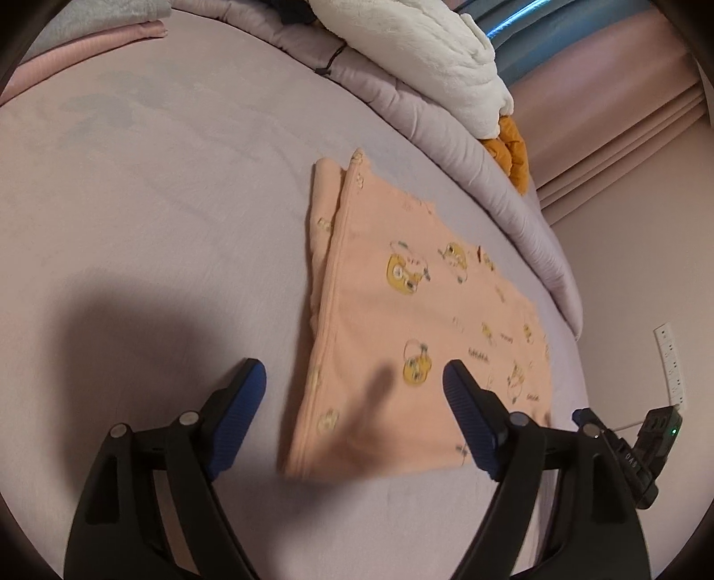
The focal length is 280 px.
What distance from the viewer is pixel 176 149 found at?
0.119 metres

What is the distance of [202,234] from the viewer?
4.47 inches

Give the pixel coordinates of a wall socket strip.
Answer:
[670,362]

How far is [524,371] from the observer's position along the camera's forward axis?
0.269 m

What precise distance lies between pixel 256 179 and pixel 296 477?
6.31 inches

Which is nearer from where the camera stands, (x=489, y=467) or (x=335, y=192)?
(x=489, y=467)

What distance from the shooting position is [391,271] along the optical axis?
18.1 cm

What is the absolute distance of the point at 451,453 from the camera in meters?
0.150

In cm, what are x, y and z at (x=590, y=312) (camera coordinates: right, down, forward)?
(115.1, 9.3, 99.8)

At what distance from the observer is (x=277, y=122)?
190mm

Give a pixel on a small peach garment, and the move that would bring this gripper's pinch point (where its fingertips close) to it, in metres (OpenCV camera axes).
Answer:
(424,312), offset (0.046, -0.021, 0.056)

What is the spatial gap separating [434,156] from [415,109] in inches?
3.39

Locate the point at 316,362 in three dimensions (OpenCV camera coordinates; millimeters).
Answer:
(-18, 30, 116)

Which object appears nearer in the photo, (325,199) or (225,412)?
(225,412)

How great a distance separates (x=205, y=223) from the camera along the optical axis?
4.59 inches

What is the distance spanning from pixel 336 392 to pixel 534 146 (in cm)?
146.8

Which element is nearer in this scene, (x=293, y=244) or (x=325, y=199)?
(x=293, y=244)

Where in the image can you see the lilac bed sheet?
(156, 201)

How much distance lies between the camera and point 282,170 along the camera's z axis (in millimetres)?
169

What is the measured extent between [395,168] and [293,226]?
0.190m
